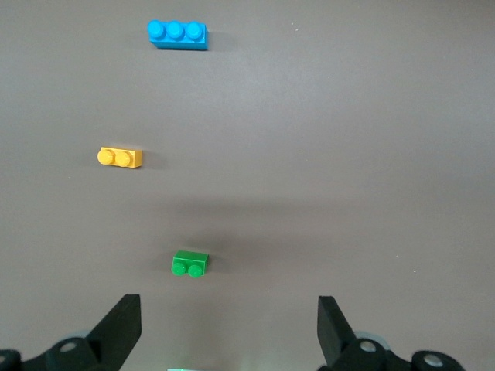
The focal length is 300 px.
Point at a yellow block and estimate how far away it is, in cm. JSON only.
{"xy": [120, 158], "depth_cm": 53.2}
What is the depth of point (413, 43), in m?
0.542
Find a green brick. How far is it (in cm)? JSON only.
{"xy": [189, 264], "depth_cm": 57.9}
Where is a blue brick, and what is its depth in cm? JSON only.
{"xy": [178, 34], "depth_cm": 49.4}
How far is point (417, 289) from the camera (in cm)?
63.2
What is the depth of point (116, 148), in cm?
54.2
